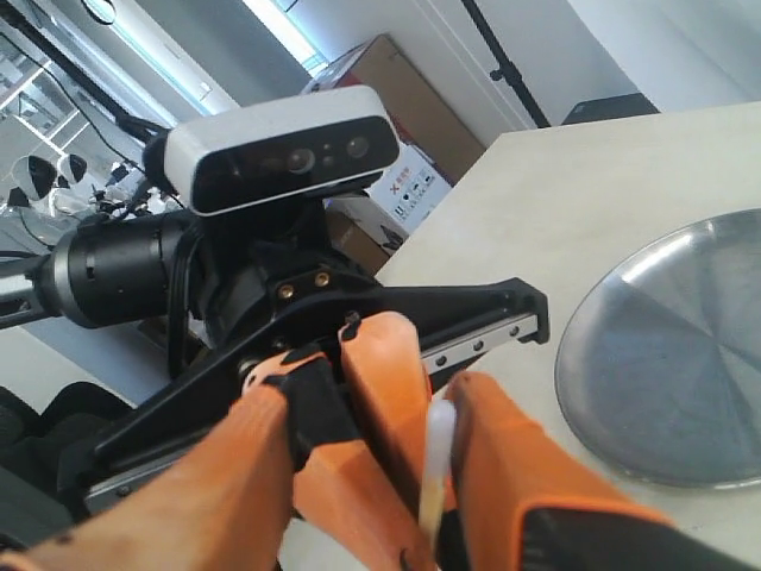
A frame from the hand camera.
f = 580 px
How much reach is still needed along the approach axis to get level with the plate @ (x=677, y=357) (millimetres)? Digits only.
318
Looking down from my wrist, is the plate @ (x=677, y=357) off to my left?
Nope
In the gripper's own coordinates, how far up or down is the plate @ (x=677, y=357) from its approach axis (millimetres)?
down by 170
